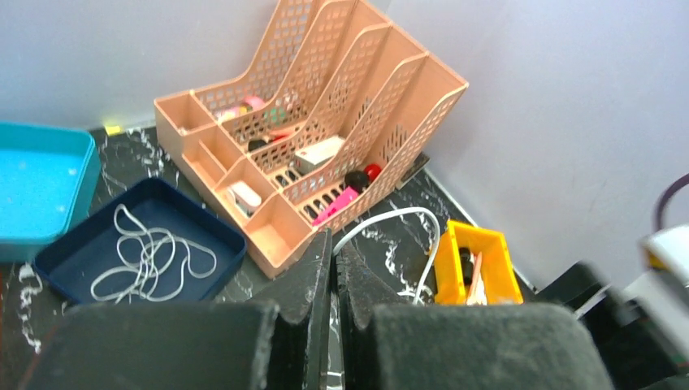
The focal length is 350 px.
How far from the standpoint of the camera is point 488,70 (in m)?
0.67

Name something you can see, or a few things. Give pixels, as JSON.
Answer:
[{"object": "whitish cable", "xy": [407, 210]}]

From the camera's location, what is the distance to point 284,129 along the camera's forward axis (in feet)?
2.39

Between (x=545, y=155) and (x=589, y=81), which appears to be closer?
(x=589, y=81)

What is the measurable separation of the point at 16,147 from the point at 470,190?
32.45 inches

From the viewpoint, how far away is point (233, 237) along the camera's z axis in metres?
0.51

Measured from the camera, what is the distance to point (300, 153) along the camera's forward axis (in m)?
0.66

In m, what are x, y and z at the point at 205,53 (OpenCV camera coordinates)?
(-0.235, -0.257, 0.618)

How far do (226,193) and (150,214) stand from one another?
0.12 metres

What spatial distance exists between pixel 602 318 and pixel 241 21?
64.9 centimetres

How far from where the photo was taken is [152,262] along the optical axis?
1.592 ft

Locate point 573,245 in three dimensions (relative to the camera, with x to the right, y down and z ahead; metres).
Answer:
(0.445, 0.090, 0.658)

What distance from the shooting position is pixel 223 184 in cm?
55.1

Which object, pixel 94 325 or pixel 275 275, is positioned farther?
pixel 275 275

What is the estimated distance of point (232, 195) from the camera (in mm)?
546

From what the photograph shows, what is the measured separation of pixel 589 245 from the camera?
63.6 centimetres

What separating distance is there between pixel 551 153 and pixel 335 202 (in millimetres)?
403
